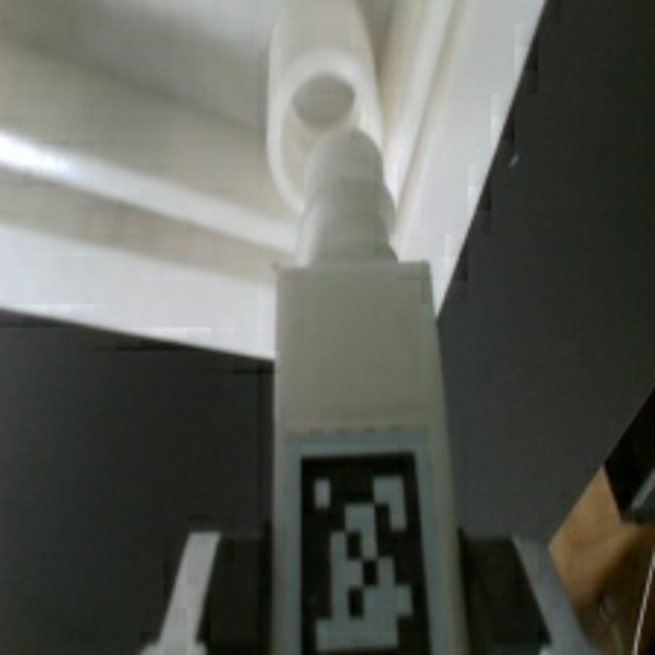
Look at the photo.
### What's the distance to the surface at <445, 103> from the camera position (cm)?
13.0 cm.

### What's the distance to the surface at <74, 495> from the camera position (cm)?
23.2 cm.

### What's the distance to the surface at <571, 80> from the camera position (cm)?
16.5 cm.

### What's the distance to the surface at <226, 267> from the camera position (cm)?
15.5 cm.

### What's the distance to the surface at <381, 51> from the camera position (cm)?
15.0 cm.

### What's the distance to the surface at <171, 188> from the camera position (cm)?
14.1 cm.

